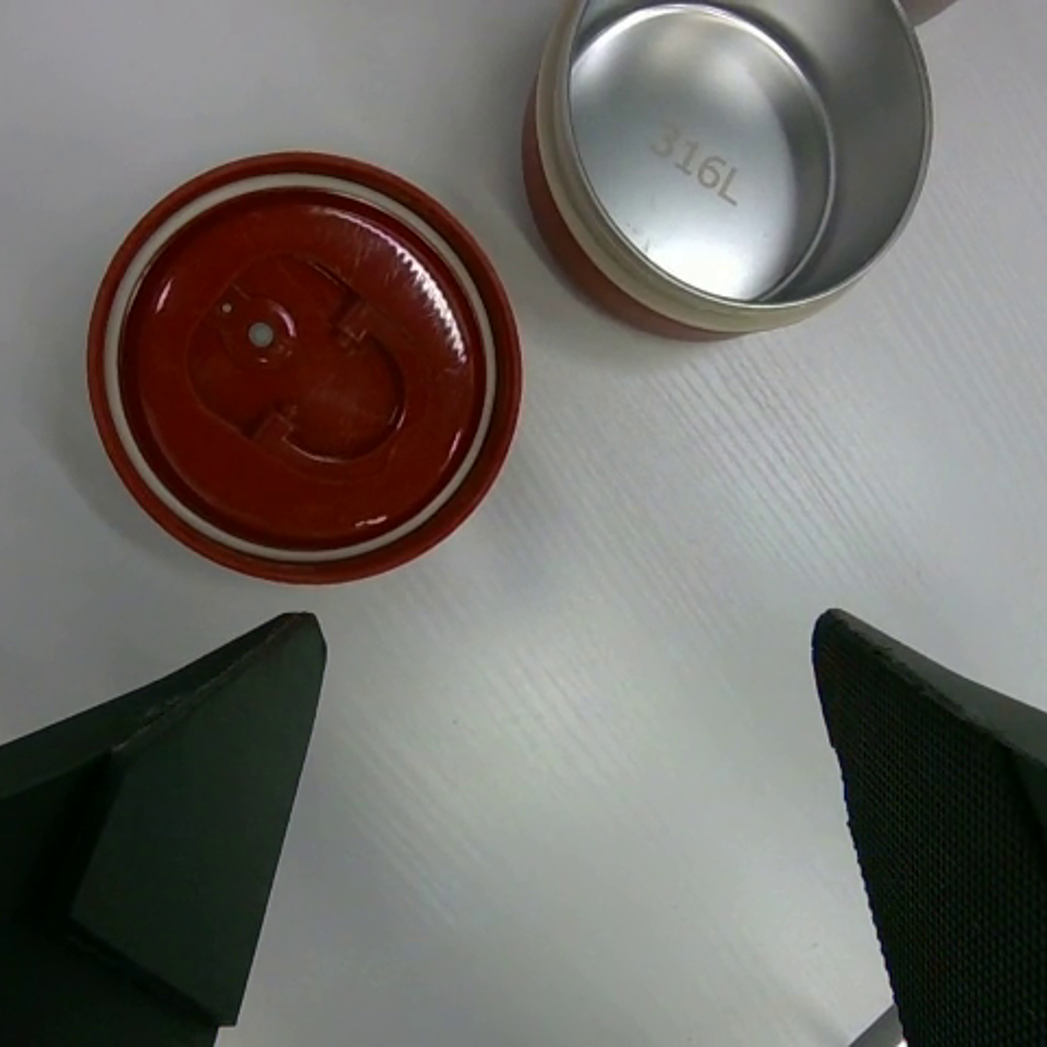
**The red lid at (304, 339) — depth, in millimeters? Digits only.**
241

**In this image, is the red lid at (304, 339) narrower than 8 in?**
yep

